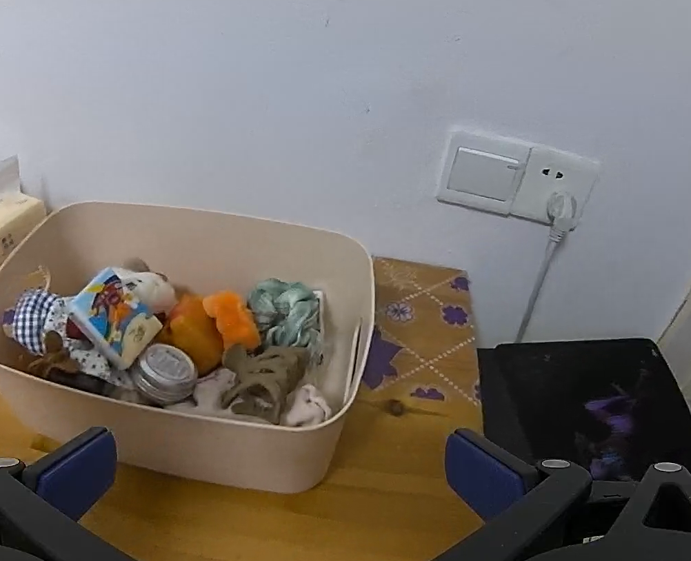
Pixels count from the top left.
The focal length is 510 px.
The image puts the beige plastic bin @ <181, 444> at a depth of 30.7 cm.
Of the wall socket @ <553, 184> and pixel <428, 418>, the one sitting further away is the wall socket @ <553, 184>.
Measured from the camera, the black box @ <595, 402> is 55.2 cm away.
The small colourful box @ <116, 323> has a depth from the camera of 35.1 cm.
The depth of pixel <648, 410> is 55.5 cm.
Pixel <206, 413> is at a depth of 33.9 cm.
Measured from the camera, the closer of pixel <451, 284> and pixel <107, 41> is pixel <107, 41>.
